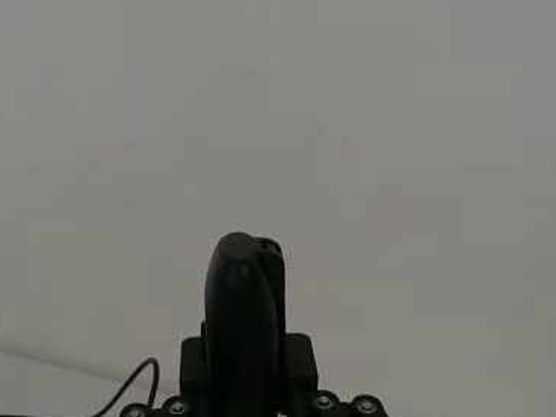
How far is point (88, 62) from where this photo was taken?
523 millimetres

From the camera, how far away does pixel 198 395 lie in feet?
0.50

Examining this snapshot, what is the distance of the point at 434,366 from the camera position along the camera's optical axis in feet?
1.55

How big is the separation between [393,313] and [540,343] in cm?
10.4

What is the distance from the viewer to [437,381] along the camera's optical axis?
0.48 m

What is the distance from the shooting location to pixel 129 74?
20.05 inches

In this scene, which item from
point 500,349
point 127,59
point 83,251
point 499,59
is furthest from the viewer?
point 83,251

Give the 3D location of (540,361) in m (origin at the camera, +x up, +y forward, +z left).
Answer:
(-0.111, 0.442, -0.189)

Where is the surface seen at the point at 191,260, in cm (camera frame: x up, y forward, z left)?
(-4.8, 53.5, 7.9)

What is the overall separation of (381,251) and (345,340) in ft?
0.28

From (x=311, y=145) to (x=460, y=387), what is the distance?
22.1cm

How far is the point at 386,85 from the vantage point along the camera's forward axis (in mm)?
433

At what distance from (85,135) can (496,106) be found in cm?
35.0

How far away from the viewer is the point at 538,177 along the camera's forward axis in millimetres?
412

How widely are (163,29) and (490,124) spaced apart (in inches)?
10.33

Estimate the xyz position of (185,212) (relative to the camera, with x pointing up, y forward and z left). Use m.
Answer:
(-0.003, 0.524, 0.083)

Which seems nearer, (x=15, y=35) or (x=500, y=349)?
(x=500, y=349)

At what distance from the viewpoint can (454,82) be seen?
41.6 centimetres

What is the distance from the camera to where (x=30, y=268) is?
619mm

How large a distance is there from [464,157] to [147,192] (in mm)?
271

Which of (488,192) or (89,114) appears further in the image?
(89,114)

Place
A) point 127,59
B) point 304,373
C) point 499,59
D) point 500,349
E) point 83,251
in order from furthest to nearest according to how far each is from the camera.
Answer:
point 83,251, point 127,59, point 500,349, point 499,59, point 304,373

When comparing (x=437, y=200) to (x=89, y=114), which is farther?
(x=89, y=114)
